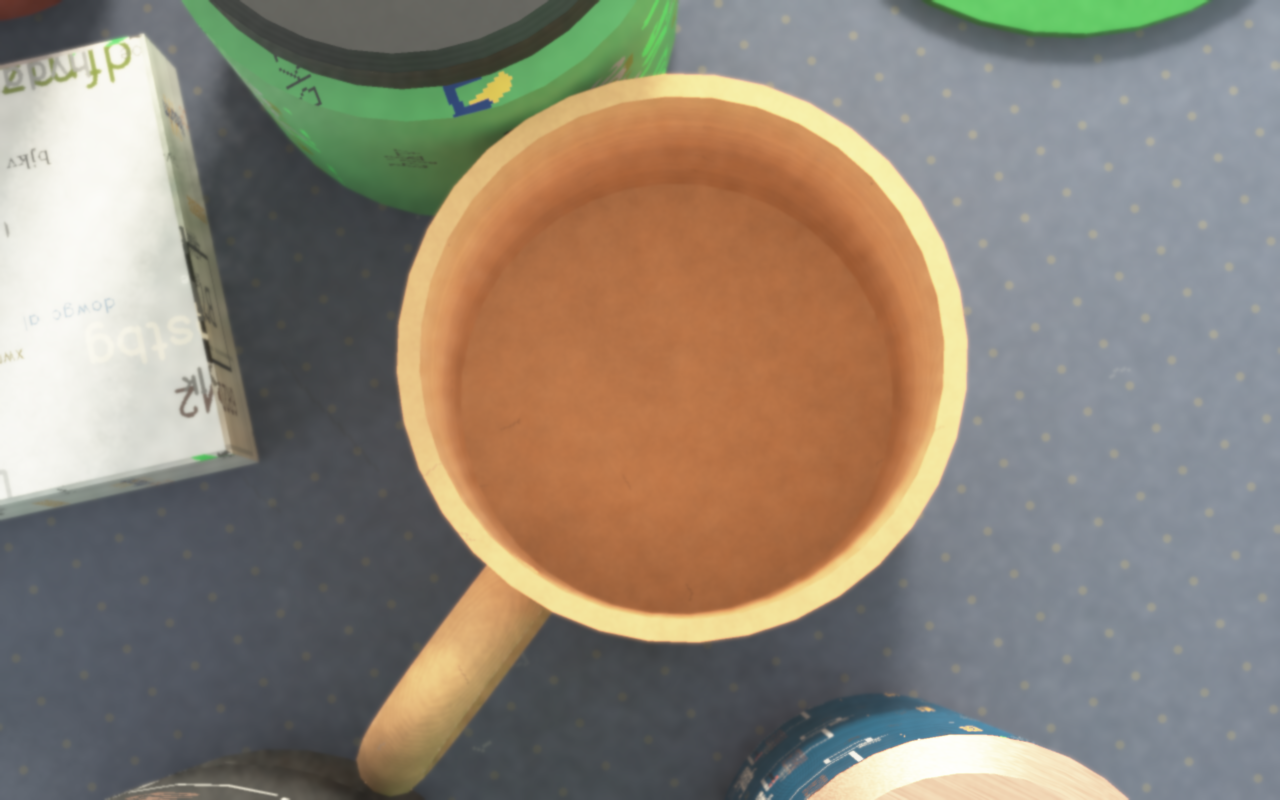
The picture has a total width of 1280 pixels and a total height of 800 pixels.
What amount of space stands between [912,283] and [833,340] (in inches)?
2.29

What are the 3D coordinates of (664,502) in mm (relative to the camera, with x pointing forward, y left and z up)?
(438, -4, -17)

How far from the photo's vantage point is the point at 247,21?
1.089 feet

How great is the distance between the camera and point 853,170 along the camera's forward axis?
1.211ft

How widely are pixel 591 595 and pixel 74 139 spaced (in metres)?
0.109

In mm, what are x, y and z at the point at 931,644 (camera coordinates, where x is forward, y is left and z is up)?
(441, -47, -40)

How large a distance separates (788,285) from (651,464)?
1.44 inches

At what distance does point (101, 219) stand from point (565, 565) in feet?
0.301

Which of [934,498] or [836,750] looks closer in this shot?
[836,750]

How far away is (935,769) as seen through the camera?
307 mm

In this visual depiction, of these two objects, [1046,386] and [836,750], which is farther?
[1046,386]

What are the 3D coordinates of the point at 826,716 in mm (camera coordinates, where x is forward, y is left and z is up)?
(401, -28, -47)

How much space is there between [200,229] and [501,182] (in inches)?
3.15

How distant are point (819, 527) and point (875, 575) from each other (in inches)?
0.50

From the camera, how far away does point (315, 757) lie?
1.407 feet

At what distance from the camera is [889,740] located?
12.64 inches

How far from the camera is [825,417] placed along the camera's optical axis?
17.29 inches

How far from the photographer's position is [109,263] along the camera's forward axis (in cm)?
41.5

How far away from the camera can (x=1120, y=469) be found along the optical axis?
0.442 m

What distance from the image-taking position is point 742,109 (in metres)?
0.368

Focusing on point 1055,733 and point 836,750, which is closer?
point 836,750
